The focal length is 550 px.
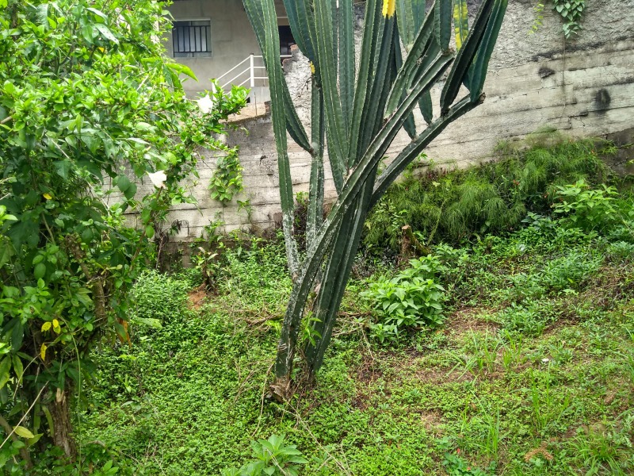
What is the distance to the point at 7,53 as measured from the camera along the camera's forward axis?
2512 mm

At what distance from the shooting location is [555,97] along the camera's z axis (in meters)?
6.24

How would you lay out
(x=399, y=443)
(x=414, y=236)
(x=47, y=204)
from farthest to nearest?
(x=414, y=236) > (x=399, y=443) > (x=47, y=204)

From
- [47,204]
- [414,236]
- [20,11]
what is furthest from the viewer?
[414,236]

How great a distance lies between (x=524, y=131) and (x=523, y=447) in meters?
4.10

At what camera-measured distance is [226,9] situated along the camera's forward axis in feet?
33.8

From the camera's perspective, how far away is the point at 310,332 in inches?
145

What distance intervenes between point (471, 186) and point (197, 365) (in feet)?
11.0

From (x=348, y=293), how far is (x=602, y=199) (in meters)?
2.63

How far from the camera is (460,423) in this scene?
352 cm

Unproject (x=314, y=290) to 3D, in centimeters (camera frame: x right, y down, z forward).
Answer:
(-2, 38, 395)

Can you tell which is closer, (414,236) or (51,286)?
(51,286)

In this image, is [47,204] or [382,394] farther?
[382,394]

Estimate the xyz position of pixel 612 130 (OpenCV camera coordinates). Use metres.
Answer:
(3.33, -1.21, 6.14)

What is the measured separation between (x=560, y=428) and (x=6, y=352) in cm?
300

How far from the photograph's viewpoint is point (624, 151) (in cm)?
608

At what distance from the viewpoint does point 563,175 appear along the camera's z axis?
5.83 metres

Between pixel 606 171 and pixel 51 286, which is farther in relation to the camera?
pixel 606 171

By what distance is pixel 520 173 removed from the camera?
585 centimetres

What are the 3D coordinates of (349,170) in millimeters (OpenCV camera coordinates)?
(211, -429, 3492)

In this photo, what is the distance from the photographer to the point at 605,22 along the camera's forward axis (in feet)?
20.1

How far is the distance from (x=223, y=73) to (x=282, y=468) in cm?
869

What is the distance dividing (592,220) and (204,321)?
3.81 m
